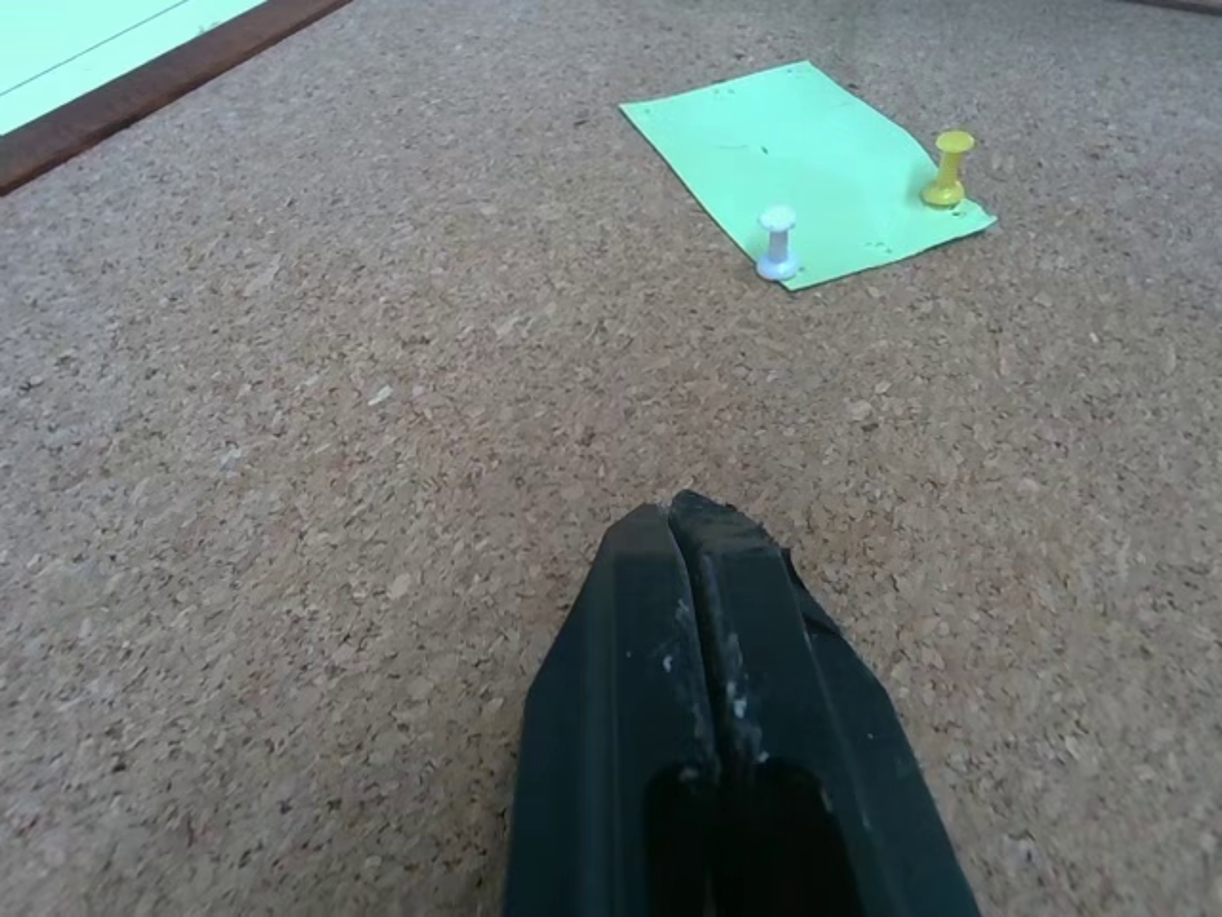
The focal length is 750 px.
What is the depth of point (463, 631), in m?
0.10
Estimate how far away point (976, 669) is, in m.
0.09
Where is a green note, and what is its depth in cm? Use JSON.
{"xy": [757, 142], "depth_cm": 17.2}
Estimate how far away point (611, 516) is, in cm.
10.9
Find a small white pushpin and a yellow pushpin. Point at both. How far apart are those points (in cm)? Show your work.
Small white pushpin: pixel (778, 266), depth ≈ 14.0 cm
Yellow pushpin: pixel (944, 191), depth ≈ 15.3 cm
Offset in the image plane ≈ 4.2 cm
Depth offset = 15.3 − 14.0 = 1.3 cm
Straight-line distance = √(offset in the image plane² + depth offset²) = √(4.2² + 1.3²) = 4.4 cm
